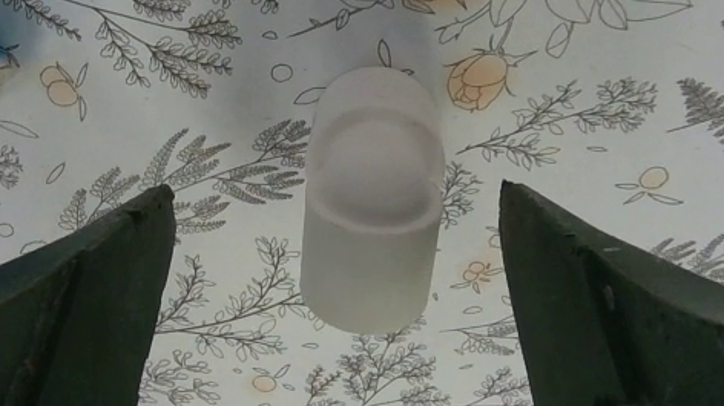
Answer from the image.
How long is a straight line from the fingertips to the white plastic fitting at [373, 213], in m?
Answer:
I estimate 0.016 metres.
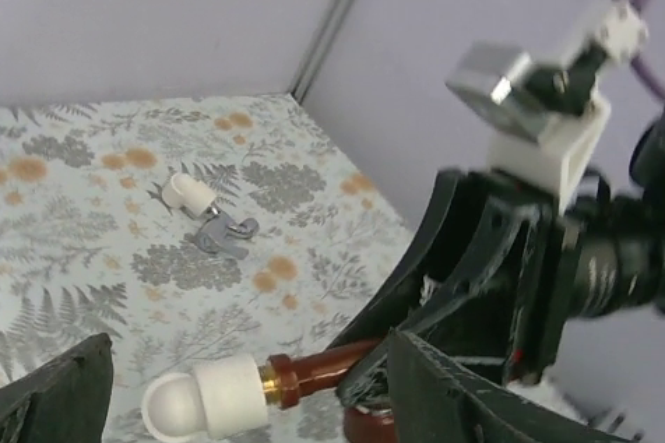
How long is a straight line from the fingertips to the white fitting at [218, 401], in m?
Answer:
I estimate 0.108 metres.
